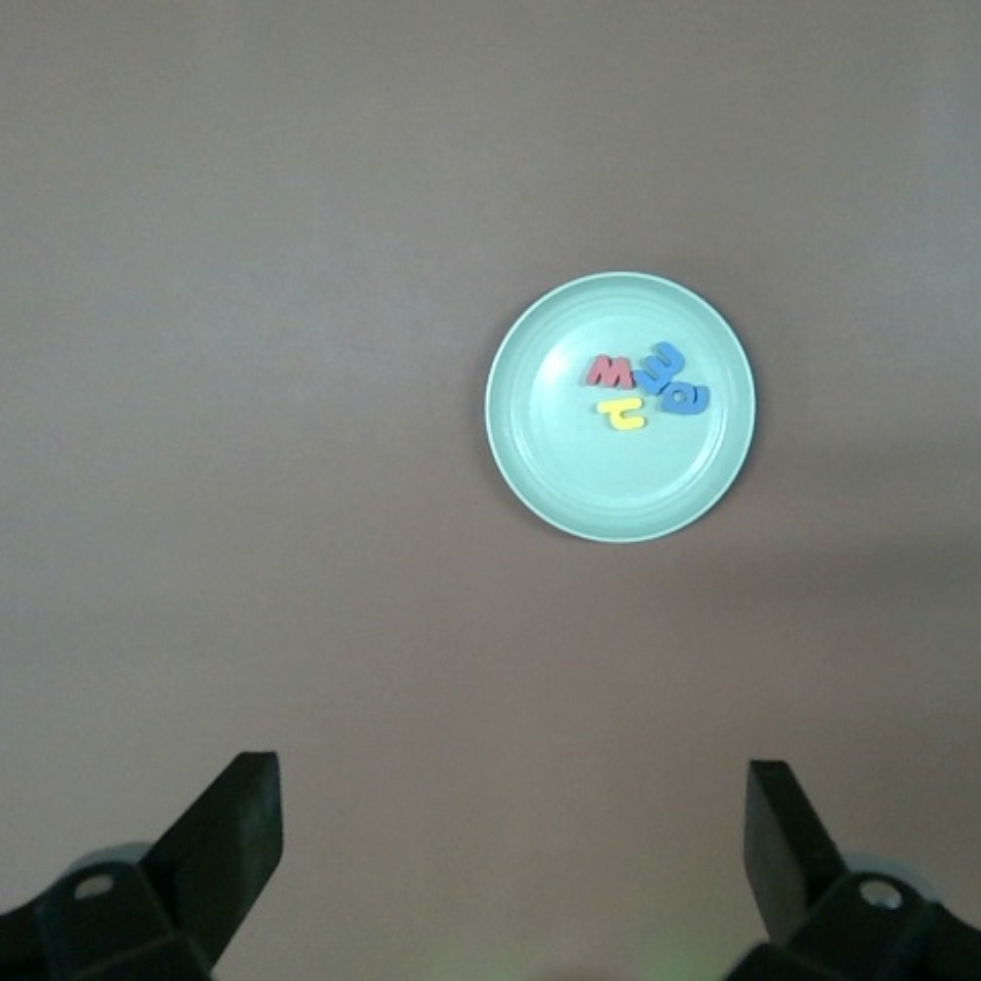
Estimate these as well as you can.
Q: How wide is the round pale mint-green plate from the gripper's point of view?
[A] 20.0 cm
[B] 10.0 cm
A: A
